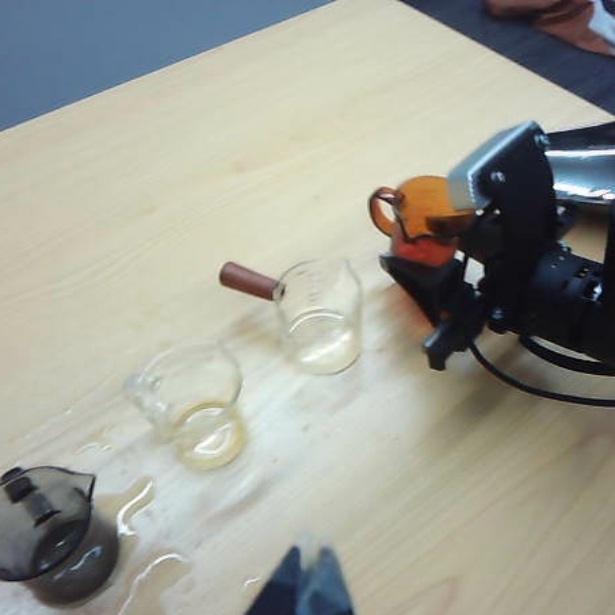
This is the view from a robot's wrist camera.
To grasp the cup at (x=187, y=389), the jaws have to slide left.
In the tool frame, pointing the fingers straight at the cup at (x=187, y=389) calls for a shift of 4.7 in left and 6.6 in down.
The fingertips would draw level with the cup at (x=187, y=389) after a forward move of 11.4 in.
